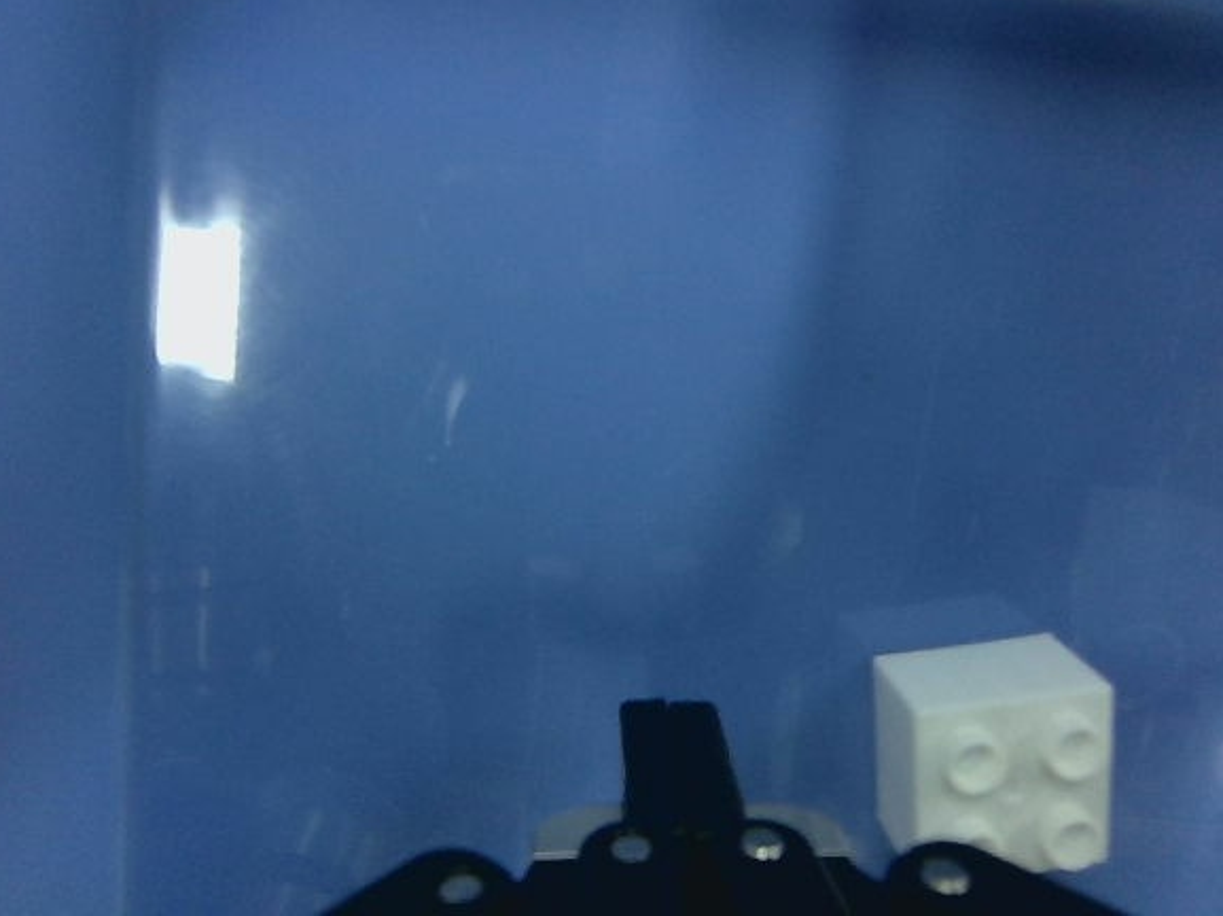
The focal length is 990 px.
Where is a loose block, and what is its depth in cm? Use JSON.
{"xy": [993, 736], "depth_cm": 16.1}
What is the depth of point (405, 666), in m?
0.175
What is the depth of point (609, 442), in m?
0.166
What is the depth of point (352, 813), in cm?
18.4
